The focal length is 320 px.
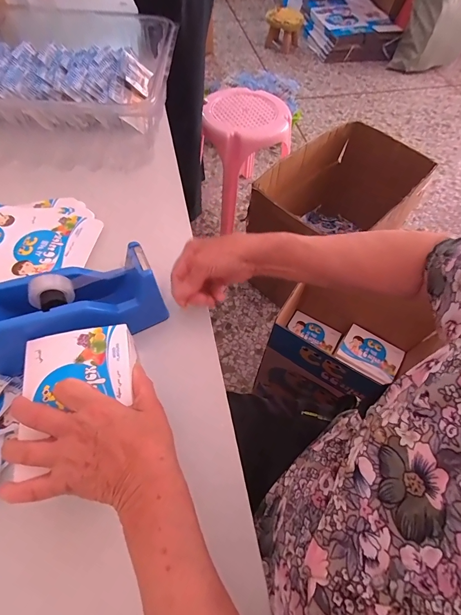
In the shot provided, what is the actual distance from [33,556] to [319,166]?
1.36 metres

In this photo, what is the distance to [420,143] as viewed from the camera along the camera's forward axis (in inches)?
73.19

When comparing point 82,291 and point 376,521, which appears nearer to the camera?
point 376,521

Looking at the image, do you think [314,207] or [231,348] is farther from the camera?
[314,207]

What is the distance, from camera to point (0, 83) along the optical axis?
1.902ft

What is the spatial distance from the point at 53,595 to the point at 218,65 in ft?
8.83

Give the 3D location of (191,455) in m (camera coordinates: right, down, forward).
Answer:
(-0.043, 0.164, 0.353)

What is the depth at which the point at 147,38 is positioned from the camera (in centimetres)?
65.1

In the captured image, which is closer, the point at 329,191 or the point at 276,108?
the point at 276,108

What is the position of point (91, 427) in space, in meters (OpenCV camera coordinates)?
(-0.113, 0.098, 0.261)

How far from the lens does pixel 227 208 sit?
127.7 centimetres

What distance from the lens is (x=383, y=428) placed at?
0.25 metres

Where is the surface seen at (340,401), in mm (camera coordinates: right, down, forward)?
(152, 130, 443)

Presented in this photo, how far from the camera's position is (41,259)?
45.0 cm

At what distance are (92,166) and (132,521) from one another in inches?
21.98

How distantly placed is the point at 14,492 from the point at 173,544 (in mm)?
143

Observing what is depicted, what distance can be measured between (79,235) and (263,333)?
2.555 ft

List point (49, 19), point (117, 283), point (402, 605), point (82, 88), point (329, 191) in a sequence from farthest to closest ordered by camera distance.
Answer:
1. point (329, 191)
2. point (49, 19)
3. point (82, 88)
4. point (117, 283)
5. point (402, 605)

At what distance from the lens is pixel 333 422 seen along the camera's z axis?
1.333 feet

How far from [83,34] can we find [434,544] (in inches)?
38.37

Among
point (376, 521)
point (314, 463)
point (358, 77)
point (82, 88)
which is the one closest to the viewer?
point (376, 521)

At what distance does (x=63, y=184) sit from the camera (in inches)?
22.57

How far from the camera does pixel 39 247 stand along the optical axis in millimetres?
460
